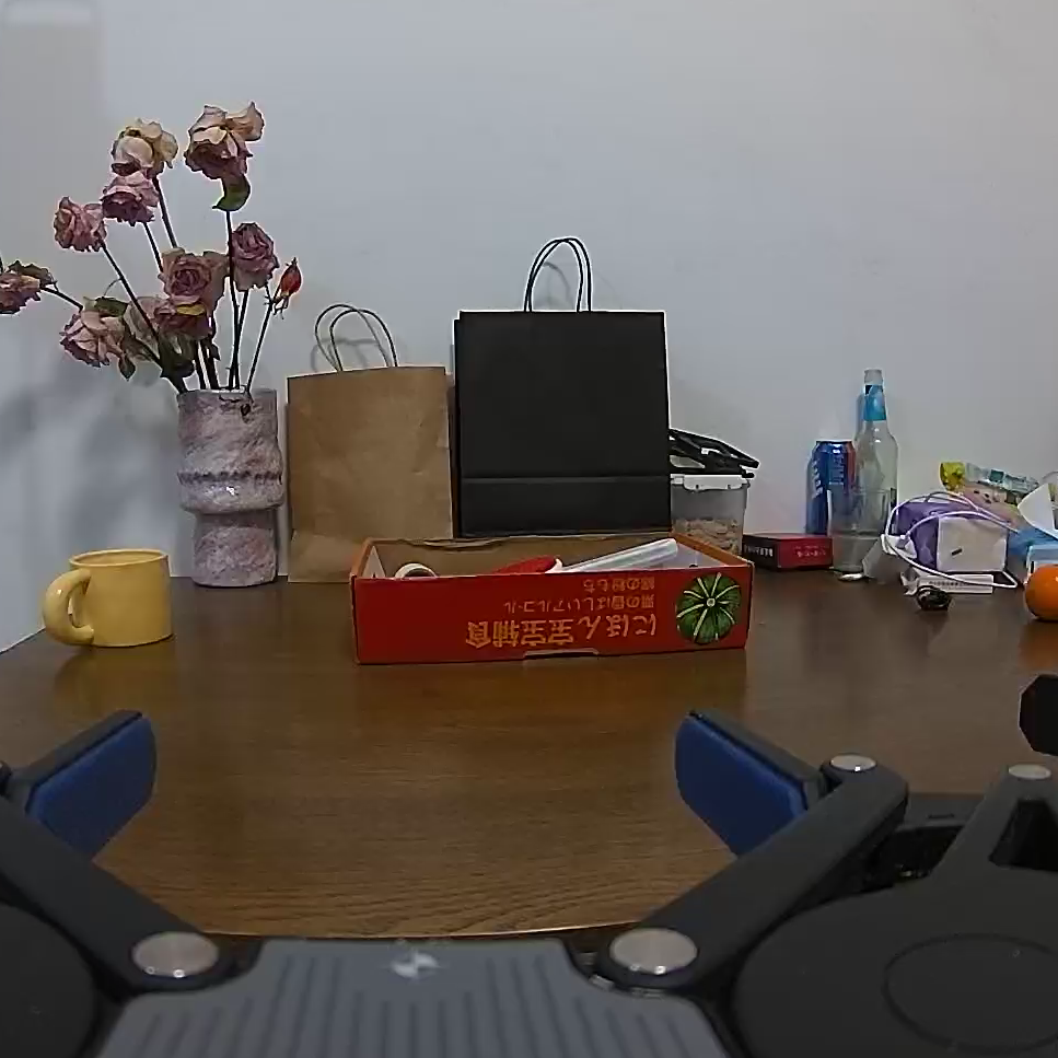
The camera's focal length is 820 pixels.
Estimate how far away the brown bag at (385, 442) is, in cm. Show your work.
Real size ≈ 20.8 cm
Edge pixels: (288, 443), (448, 442)
Apparent size = √((448 − 288)² + (443 − 442)²) = 160 px
Distance from the camera = focal length × real size / apparent size = 820 × 20.8 / 160 = 106.6 cm
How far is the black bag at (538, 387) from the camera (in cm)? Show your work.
Real size ≈ 25.8 cm
Edge pixels: (455, 390), (666, 383)
Apparent size = √((666 − 455)² + (390 − 383)²) = 211 px
Distance from the camera = focal length × real size / apparent size = 820 × 25.8 / 211 = 100.3 cm
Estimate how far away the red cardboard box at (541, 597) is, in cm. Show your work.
Real size ≈ 32.7 cm
Edge pixels: (353, 602), (750, 592)
Apparent size = √((750 − 353)² + (602 − 592)²) = 397 px
Distance from the camera = focal length × real size / apparent size = 820 × 32.7 / 397 = 67.5 cm
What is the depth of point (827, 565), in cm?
97.9
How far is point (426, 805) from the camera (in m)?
0.39
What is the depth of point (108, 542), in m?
1.10
